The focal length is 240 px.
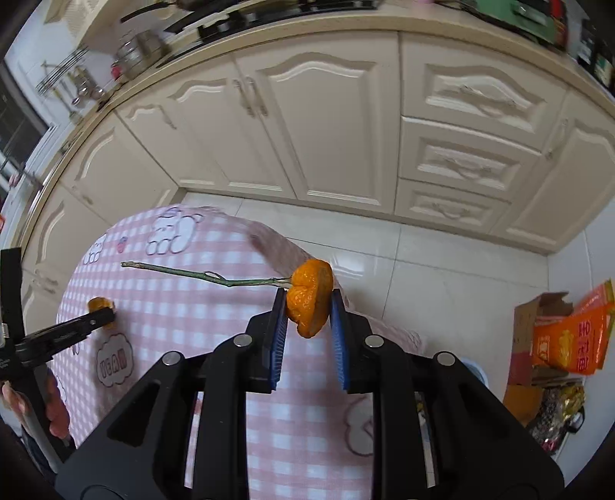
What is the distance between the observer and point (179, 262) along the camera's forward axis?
20.4 centimetres

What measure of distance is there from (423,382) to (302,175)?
0.838 metres

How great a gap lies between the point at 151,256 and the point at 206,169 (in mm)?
920

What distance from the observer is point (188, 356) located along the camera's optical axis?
0.158 metres

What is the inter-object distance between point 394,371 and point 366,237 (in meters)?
0.908

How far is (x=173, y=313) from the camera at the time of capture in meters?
0.179

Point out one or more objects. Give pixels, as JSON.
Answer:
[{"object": "open cardboard box", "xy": [538, 308]}]

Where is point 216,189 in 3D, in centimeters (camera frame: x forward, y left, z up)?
(117.6, 48.9, 25.1)

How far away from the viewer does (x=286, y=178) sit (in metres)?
0.896

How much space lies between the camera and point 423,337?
0.712 m

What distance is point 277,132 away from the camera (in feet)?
2.238

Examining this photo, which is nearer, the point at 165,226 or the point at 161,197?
the point at 165,226

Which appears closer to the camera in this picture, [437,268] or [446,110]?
[446,110]

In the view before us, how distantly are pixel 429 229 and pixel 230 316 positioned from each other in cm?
91.4

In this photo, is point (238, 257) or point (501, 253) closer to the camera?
point (238, 257)

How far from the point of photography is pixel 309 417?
0.121 m

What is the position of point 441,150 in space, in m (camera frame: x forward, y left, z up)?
(0.519, -0.346, 0.226)

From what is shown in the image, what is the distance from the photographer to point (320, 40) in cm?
37.1
